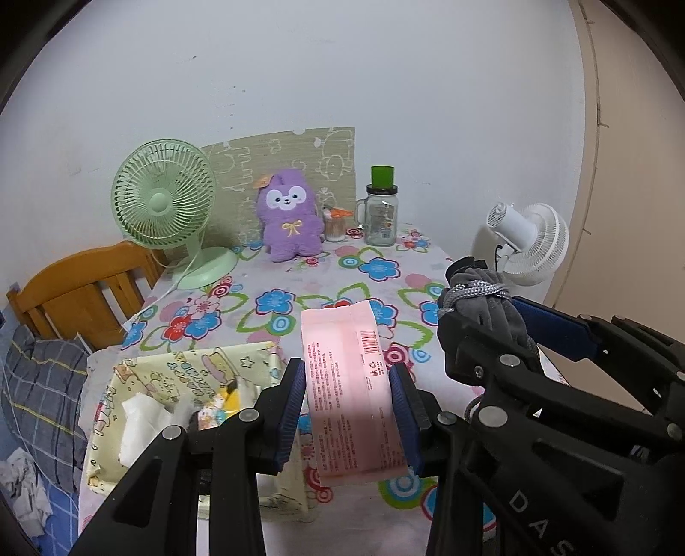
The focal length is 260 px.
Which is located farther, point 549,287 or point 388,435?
point 549,287

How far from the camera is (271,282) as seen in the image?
1.677ft

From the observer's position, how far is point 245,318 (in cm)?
42.3

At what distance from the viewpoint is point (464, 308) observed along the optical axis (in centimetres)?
11.1

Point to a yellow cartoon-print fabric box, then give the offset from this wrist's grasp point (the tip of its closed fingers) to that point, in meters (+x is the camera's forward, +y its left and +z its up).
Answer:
[141,377], offset (0.098, 0.235, -0.055)

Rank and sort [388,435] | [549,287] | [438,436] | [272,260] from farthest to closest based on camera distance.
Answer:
[549,287] → [272,260] → [388,435] → [438,436]

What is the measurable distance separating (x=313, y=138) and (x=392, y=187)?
23.7 cm

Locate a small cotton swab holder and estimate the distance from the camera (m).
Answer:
(335, 225), 0.626 m

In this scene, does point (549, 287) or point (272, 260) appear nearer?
point (272, 260)

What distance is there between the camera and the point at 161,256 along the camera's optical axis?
0.60 meters

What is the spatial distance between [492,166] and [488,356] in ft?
2.92

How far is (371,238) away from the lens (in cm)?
61.8

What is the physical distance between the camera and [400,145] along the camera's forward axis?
61.7 centimetres

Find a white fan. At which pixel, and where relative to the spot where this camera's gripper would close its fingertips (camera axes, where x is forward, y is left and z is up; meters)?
[528, 239], offset (0.522, -0.567, 0.220)

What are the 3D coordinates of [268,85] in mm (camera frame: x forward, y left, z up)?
(452, 181, 507)

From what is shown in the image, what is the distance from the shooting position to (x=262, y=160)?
1.850 feet

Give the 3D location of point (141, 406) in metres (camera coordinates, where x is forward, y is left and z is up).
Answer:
(0.197, 0.213, -0.113)

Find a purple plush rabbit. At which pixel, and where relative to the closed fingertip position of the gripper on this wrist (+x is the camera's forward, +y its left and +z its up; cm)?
[291,213], offset (41.8, 11.7, 22.3)

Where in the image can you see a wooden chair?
(81, 286)

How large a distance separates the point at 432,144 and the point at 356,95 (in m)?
0.26

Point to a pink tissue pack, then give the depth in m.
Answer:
(349, 385), 0.116 m

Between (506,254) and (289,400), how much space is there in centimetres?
84.3

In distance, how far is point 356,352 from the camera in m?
0.12
